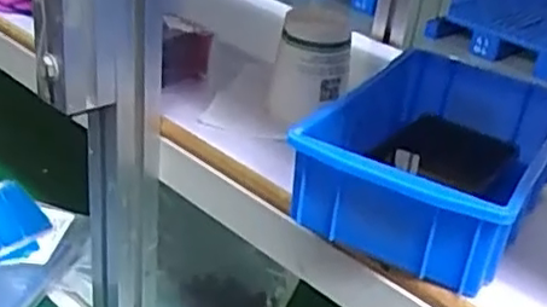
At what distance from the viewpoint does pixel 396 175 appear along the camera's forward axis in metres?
0.383

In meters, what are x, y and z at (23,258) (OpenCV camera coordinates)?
(-0.249, 0.104, 0.725)

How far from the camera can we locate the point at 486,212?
14.57 inches

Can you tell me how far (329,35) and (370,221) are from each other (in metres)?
0.169

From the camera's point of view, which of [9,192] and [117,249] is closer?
[117,249]

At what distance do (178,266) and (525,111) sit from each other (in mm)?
370

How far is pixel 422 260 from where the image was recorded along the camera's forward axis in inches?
15.95

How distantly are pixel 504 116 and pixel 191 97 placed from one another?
0.767 feet

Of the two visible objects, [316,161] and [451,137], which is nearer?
[316,161]

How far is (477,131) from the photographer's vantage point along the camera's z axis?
1.761 feet

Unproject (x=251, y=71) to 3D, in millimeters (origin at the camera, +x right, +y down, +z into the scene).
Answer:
(-18, -68, 611)

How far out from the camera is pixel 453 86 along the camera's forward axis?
0.552m

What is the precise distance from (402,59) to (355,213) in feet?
0.580

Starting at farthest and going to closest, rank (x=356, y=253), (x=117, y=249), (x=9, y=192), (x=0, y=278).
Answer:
1. (x=9, y=192)
2. (x=0, y=278)
3. (x=117, y=249)
4. (x=356, y=253)

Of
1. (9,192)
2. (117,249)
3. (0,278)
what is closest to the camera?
(117,249)

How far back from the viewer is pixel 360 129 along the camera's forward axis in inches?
20.33

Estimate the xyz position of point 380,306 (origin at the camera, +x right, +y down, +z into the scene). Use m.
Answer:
(0.066, 0.093, 0.448)

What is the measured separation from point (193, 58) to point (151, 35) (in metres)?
0.038

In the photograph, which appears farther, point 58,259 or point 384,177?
point 58,259

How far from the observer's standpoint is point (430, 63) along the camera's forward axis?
1.802 ft

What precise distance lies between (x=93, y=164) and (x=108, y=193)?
26 millimetres

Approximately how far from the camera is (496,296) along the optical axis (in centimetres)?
41.1

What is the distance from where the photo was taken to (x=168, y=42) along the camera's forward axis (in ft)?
1.877
